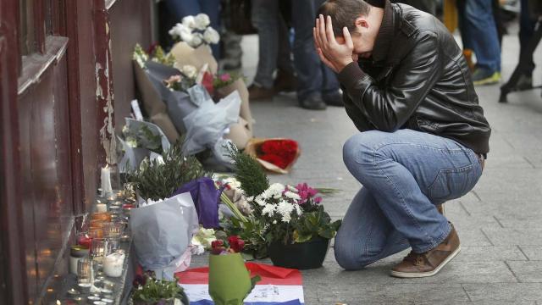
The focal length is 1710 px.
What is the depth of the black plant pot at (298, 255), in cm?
728.8
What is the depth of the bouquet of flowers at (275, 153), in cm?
1049.3
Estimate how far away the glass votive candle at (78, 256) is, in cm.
593.8
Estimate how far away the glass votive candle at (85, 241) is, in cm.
624.0
